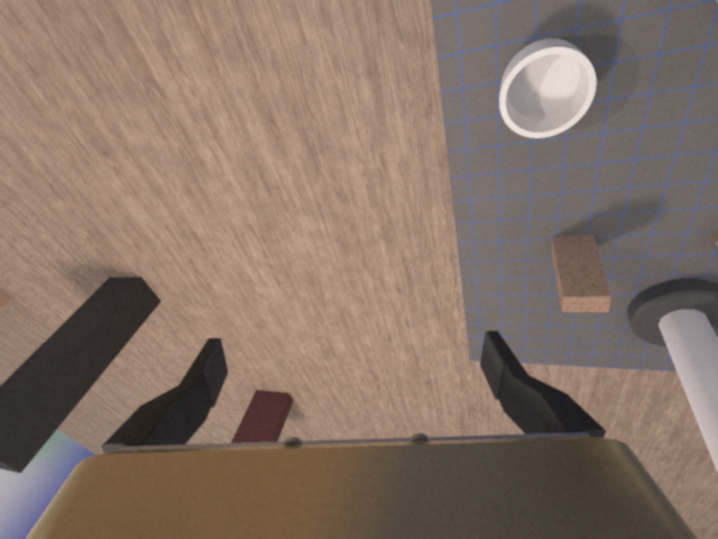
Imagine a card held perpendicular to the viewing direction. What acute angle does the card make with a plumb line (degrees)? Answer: About 45 degrees
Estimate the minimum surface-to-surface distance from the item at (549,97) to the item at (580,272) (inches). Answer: About 4.9 inches
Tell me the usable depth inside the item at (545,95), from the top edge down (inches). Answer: About 1.1 inches
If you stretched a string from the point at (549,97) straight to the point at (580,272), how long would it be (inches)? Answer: About 6.1 inches
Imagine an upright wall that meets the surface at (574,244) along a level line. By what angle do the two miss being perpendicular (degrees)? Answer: About 90 degrees
